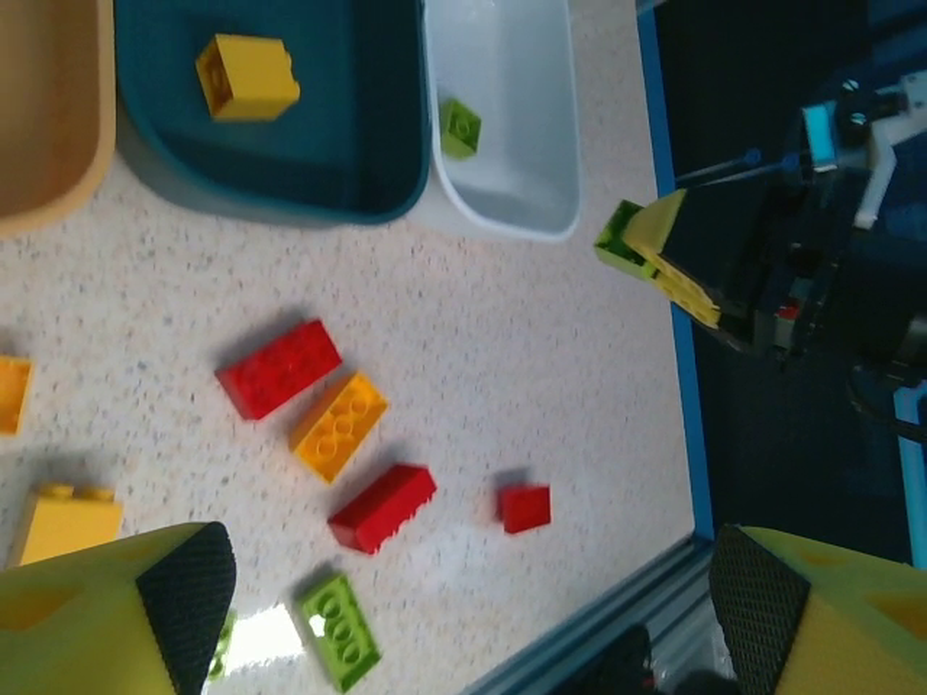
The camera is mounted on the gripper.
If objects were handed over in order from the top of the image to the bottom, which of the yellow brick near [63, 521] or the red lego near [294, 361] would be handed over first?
The red lego
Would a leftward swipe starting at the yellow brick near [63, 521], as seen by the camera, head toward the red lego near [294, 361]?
No
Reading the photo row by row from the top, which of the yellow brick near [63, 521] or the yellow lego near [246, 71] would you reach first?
The yellow lego
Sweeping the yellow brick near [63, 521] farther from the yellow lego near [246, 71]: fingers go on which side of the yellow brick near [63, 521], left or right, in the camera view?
Right
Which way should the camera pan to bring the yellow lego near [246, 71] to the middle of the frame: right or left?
Left
